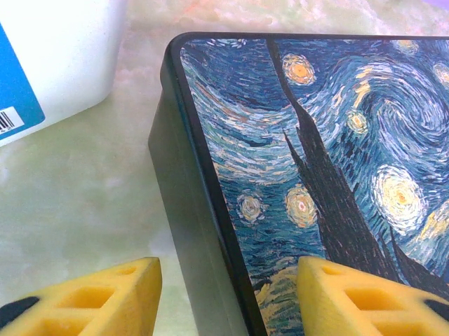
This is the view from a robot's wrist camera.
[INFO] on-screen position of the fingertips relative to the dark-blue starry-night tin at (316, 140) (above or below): below
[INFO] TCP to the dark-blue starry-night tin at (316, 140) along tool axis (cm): 4.1
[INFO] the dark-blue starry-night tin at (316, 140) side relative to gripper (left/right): right
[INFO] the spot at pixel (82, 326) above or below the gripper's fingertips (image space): below
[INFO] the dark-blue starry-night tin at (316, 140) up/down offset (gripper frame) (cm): up 2.5
